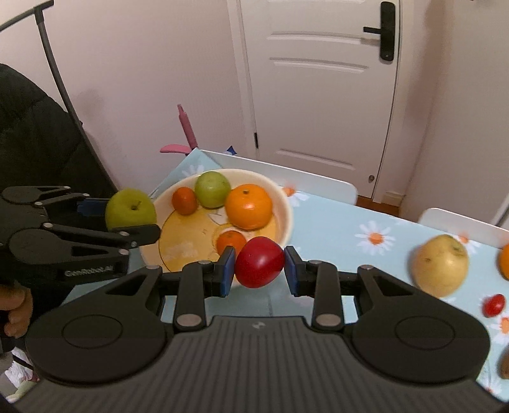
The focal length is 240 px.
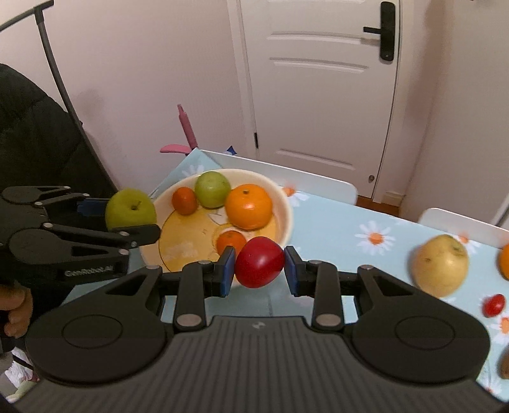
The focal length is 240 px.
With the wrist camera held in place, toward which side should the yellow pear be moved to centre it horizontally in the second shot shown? left
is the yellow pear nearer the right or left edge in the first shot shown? right
